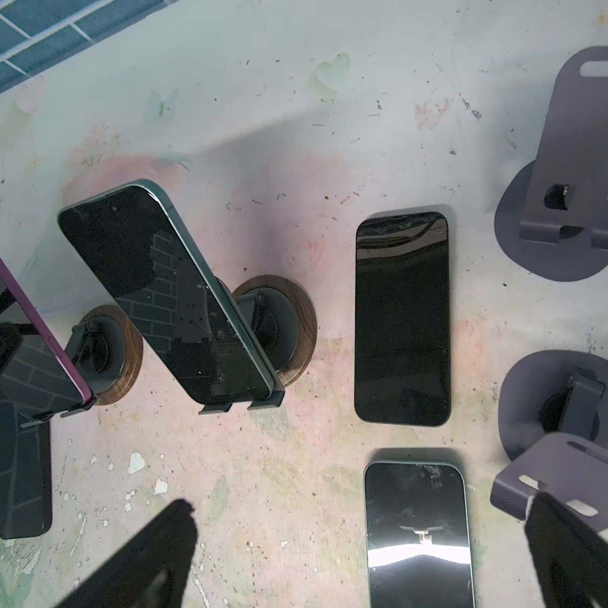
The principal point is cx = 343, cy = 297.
Find the displacement vector from the gripper fingertips to the dark phone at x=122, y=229, in mm, with components along the camera axes, x right, y down, z forward. Answer: (-124, -95, 89)
